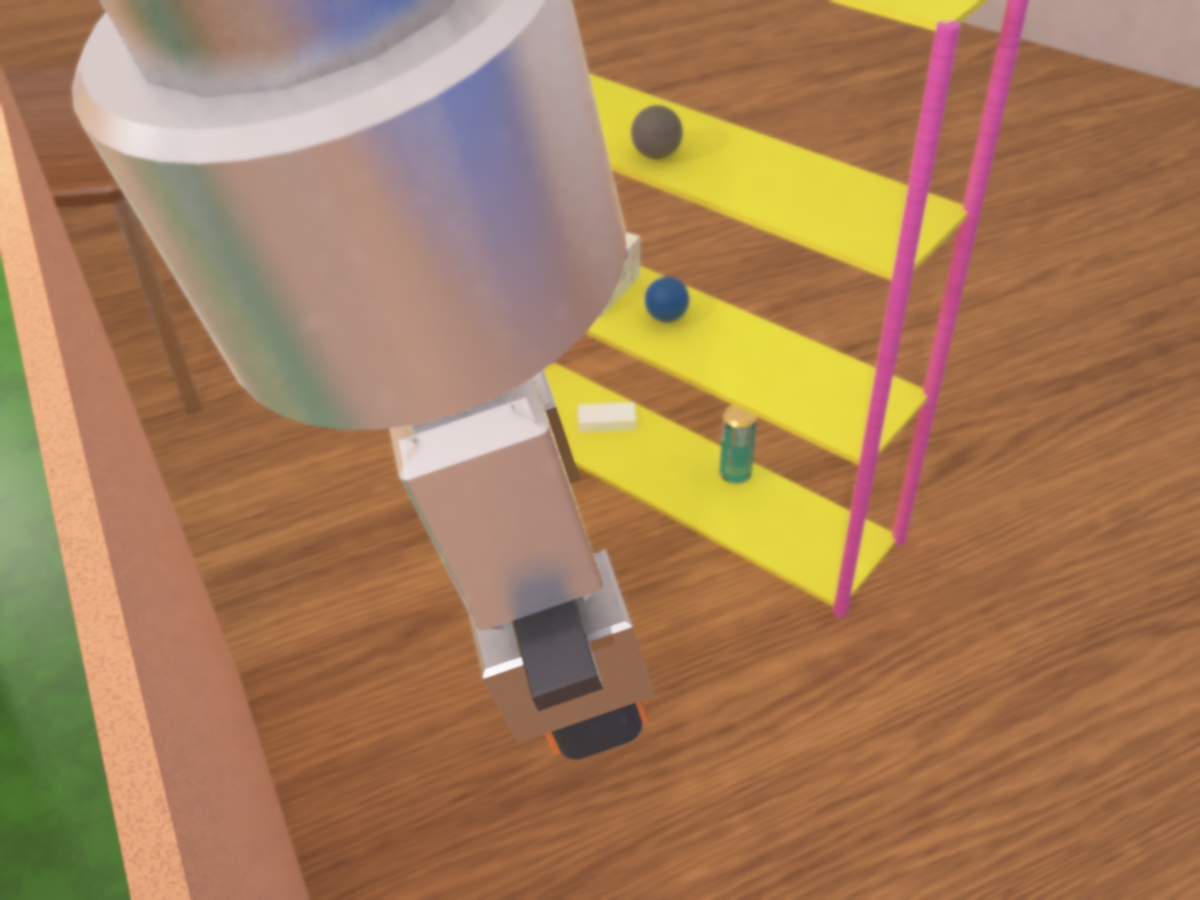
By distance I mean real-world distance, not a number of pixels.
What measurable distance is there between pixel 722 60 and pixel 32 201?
240.4 centimetres

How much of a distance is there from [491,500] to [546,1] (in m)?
0.079

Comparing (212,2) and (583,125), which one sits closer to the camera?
(212,2)

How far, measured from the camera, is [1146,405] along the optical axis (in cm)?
206.9

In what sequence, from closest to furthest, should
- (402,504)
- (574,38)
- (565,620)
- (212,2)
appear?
(212,2), (574,38), (565,620), (402,504)

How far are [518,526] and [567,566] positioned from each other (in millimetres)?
16

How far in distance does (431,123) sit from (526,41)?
0.060 ft

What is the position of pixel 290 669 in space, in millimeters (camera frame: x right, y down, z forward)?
(-440, 312, 1711)

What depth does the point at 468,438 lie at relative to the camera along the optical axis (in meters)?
0.193

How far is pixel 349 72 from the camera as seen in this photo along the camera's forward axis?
0.511ft

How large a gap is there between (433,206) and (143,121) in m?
0.039

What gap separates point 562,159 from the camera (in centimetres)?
17.6

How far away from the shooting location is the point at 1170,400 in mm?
2077

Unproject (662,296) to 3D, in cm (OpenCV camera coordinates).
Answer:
(9.0, -22.1, 172.8)

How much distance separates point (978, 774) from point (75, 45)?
2889 millimetres

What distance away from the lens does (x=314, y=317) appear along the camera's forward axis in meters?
0.173

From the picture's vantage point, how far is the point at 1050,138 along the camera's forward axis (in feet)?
8.920

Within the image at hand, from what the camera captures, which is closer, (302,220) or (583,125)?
(302,220)

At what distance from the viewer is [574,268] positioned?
0.187 meters

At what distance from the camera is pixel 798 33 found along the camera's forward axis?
3.130m

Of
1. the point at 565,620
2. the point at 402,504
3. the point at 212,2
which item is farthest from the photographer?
the point at 402,504

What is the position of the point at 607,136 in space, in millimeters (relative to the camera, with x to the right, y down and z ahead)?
(10, -415, 1590)
